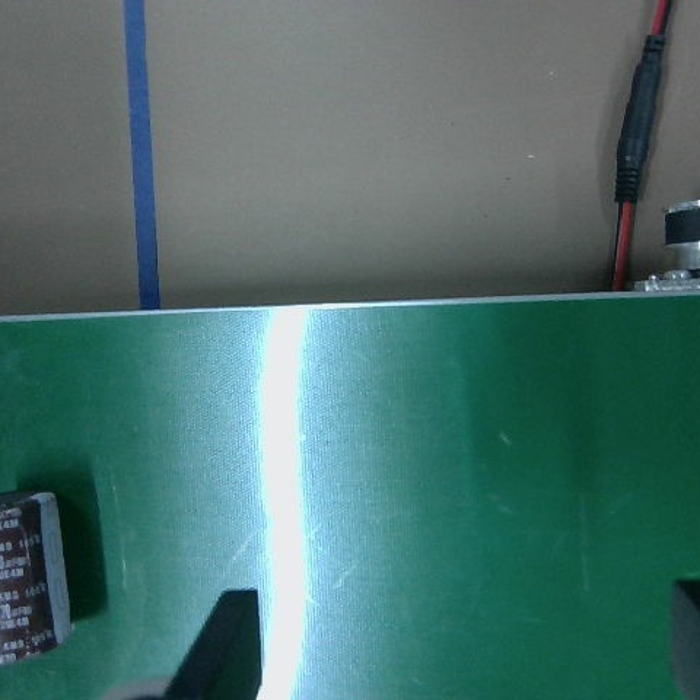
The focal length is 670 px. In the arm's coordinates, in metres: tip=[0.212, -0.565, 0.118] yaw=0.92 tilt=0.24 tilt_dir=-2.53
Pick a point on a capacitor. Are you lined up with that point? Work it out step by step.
Capacitor: pixel (9, 531)
Going straight down, the gripper lands at: (486, 540)
Offset right in the picture ≈ -0.156 m
Offset up in the picture ≈ 0.000 m
Picture right, in the arm's axes = (cos(yaw), sin(yaw)) = (cos(0.92), sin(0.92)) = (0.606, 0.796)
Picture up, in the arm's axes = (-sin(yaw), cos(yaw)) = (-0.796, 0.606)
Move = offset right × picture right + offset up × picture up = -0.156 × (0.606, 0.796) + 0.000 × (-0.796, 0.606) = (-0.095, -0.124) m
Target = tip + move = (0.212, -0.565) + (-0.095, -0.124) = (0.117, -0.689) m
Distance to move = √((-0.095)² + (-0.124)²) = 0.156 m
Lined up (within 0.02 m)? 0.156 ≥ 0.02, so no
